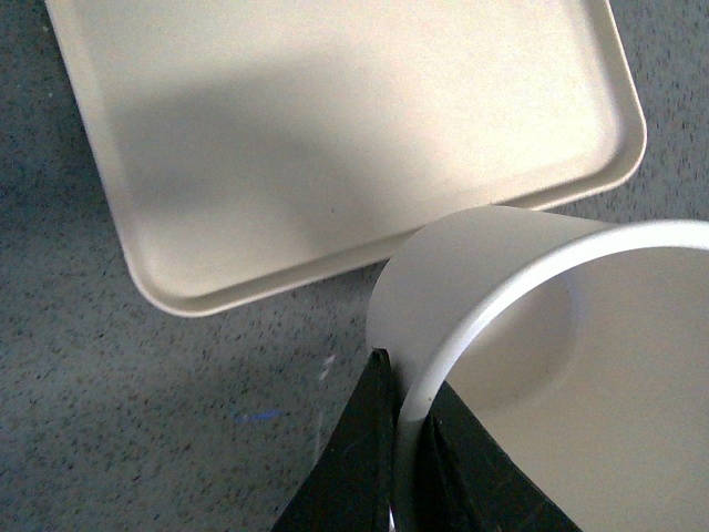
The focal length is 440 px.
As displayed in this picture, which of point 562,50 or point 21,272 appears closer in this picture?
point 21,272

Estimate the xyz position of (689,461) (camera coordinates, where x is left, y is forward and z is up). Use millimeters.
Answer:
(-90, 118, -51)

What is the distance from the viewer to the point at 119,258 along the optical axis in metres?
0.226

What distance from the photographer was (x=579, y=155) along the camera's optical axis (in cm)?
25.7

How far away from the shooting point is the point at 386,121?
24.4 cm

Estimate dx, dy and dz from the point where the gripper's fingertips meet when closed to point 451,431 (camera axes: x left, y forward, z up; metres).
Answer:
(-0.007, -0.029, -0.005)

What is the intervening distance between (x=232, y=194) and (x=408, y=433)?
0.604ft

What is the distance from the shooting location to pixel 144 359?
22.5cm

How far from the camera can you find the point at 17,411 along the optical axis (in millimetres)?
216

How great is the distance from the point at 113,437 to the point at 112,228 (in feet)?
0.347

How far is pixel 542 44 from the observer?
0.260 metres

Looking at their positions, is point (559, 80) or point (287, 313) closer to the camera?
point (287, 313)

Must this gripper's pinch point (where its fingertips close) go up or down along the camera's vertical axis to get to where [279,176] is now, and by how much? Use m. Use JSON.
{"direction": "up", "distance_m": 0.073}

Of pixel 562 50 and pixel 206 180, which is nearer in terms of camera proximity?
pixel 206 180

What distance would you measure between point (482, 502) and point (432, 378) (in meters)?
0.021

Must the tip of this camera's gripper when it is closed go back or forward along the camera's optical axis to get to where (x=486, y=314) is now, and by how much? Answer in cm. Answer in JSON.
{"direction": "back", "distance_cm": 3.1}

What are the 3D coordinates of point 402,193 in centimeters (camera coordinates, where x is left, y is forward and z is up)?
(-2.7, 24.2, 4.3)

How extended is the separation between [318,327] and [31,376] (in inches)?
5.68

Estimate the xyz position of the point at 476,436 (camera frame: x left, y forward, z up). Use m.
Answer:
(-0.021, 0.074, -0.027)

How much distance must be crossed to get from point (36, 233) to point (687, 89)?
38.3 centimetres

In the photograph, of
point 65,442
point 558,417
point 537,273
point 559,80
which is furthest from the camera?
point 559,80

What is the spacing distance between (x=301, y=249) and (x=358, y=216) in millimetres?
35

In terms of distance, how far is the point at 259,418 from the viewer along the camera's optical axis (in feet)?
0.757

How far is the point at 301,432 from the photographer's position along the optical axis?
0.765ft

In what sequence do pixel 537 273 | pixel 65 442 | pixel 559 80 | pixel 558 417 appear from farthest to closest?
1. pixel 559 80
2. pixel 65 442
3. pixel 558 417
4. pixel 537 273

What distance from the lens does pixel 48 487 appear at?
8.49 inches

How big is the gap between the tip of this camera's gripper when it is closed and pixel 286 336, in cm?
14.1
